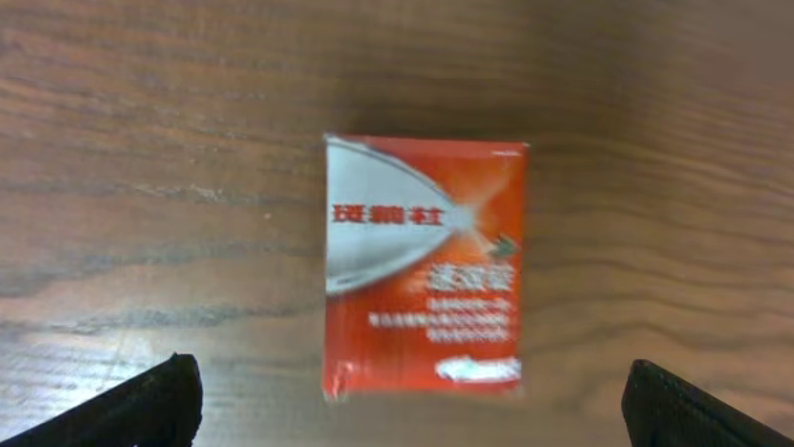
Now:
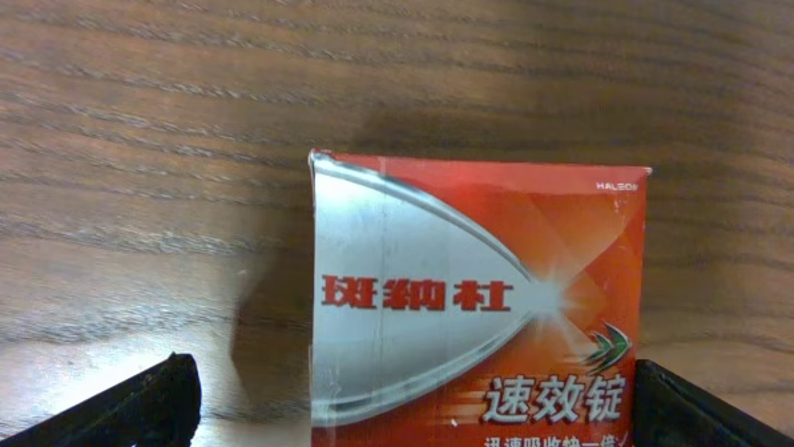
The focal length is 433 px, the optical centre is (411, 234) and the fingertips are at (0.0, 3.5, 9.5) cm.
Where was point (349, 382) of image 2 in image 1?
[350, 266]
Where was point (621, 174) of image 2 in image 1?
[505, 145]
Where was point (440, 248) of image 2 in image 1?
[402, 189]
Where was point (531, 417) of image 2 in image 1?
[456, 287]
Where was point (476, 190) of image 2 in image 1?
[424, 156]
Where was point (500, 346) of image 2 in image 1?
[437, 246]
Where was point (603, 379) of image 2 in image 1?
[497, 266]
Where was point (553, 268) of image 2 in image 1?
[468, 201]
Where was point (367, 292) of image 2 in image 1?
[359, 213]
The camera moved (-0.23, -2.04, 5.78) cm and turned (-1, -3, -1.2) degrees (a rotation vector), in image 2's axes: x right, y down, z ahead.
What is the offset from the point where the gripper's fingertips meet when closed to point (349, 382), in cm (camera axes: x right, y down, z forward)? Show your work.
Match in image 1: (350, 266)
Lens distortion: small
Without the rotation = (350, 266) rotated by (1, 3, 1.2) degrees = (372, 257)
Shift in y = 257 - 382 = -125 px
Pixels from centre = 257 - 234 = 23 px
Depth = (focal length · move down - pixels from centre · move ahead) / shift = (433 · (-2.04) - 23 · 5.78) / (-125) = (-883.32 - 132.94) / (-125) = -1016.26 / (-125) = 8.1 cm
Right of the camera = (x - centre x) · depth / focal length = (349 - 411) · 8.1 / 433 = -1.2 cm
Down from the camera = (y - centre y) · depth / focal length = (382 - 234) · 8.1 / 433 = 2.8 cm
From the fingertips = (right, down, depth) - fingertips = (-1.2, 2.8, 8.1) - (0.0, 3.5, 9.5) = (-1.2, -0.7, -1.4) cm
If I closed now, would that point be between the fingertips? maybe
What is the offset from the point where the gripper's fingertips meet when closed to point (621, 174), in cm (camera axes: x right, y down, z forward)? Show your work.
Match in image 1: (505, 145)
Lens distortion: small
Without the rotation = (505, 145) rotated by (1, 3, 1.2) degrees = (531, 138)
Shift in x = 531 - 621 = -90 px
Pixels from centre = 531 - 411 = 120 px
Depth = (focal length · move right - pixels from centre · move ahead) / shift = (433 · (-0.23) - 120 · 5.78) / (-90) = (-99.59 - 693.6) / (-90) = -793.19 / (-90) = 8.8 cm
Right of the camera = (x - centre x) · depth / focal length = (621 - 411) · 8.8 / 433 = 4.3 cm
Down from the camera = (y - centre y) · depth / focal length = (174 - 234) · 8.8 / 433 = -1.2 cm
From the fingertips = (right, down, depth) - fingertips = (4.3, -1.2, 8.8) - (0.0, 3.5, 9.5) = (4.3, -4.7, -0.7) cm
If I closed now, would that point be between the fingertips? no
